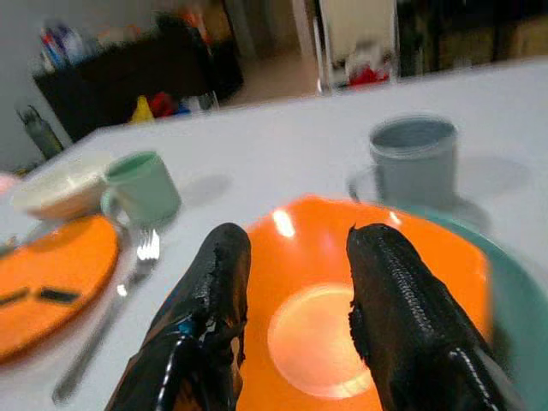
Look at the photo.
1. Find the distance between the surface at x=522, y=280 and the camera. Report lengths in meters. Leave out the unit.
0.225
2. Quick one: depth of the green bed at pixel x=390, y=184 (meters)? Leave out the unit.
not in the image
3. Locate the teal plate with one point.
x=513, y=283
